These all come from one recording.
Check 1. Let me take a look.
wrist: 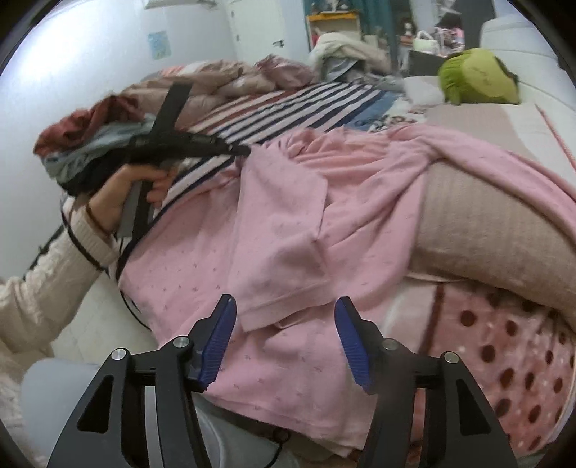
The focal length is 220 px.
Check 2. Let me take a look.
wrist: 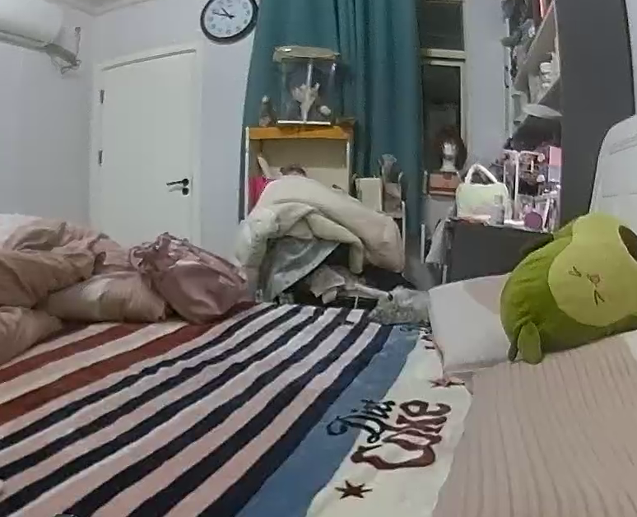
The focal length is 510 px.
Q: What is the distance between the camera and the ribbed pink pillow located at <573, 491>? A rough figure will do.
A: approx. 32 cm
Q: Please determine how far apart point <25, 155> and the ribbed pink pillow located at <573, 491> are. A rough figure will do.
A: approx. 352 cm
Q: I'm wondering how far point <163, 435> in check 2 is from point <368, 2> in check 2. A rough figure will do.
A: approx. 311 cm
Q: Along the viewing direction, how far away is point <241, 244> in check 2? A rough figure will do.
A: approx. 205 cm
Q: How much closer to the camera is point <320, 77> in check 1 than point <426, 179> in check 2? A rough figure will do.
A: 166 cm
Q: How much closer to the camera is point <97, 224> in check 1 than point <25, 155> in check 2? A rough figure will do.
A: 275 cm
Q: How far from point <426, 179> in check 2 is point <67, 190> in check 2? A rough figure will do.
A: approx. 249 cm
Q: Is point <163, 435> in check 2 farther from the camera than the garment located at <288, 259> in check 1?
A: yes
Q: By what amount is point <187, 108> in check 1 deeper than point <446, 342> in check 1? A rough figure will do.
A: approx. 60 cm
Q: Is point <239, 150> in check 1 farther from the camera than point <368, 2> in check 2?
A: no
